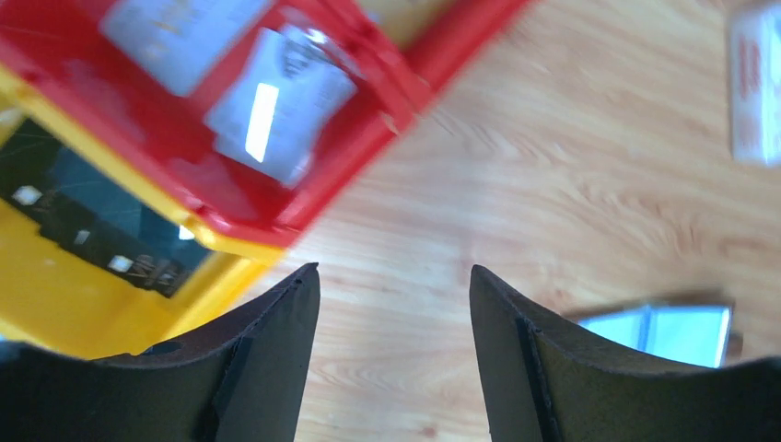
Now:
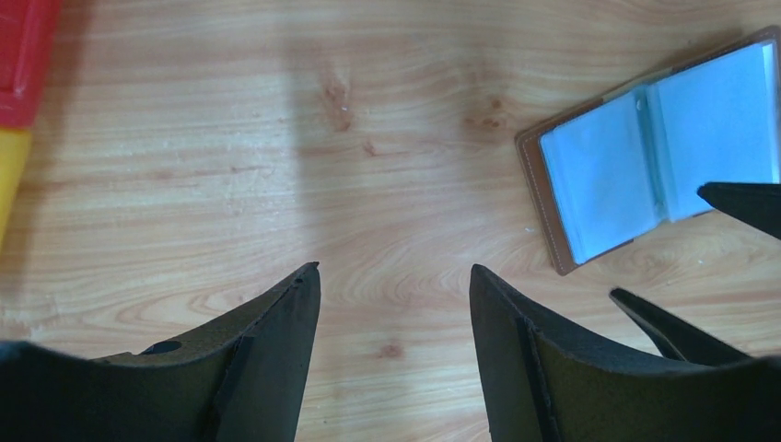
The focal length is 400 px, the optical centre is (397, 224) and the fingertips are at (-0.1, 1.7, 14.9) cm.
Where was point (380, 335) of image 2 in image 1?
[426, 418]
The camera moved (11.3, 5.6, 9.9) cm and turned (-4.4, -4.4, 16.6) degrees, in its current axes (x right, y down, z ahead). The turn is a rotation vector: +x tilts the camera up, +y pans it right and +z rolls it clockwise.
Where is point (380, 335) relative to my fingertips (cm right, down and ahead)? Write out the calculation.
Same point in image 1: (426, 418)
Lens distortion: small
Corrected for the turn = (426, 418) rotated by (4.4, 4.4, -16.6) degrees = (504, 364)
Parallax in x = 504 - 380 = 124 px
Pixels from centre = 504 - 397 = 107 px
Depth = (focal length * move right - pixels from centre * move ahead) / parallax = (400 * 11.3 - 107 * 9.9) / 124 = (4520 - 1059.3) / 124 = 3460.7 / 124 = 27.9 cm
Right of the camera = (x - centre x) * depth / focal length = (380 - 397) * 27.9 / 400 = -1.2 cm
Down from the camera = (y - centre y) * depth / focal length = (335 - 224) * 27.9 / 400 = 7.7 cm
Offset = (right, down, depth) - fingertips = (-1.2, 7.7, 27.9) - (-0.1, 1.7, 14.9) = (-1.1, 6.0, 13.0) cm
Between the fingers? no
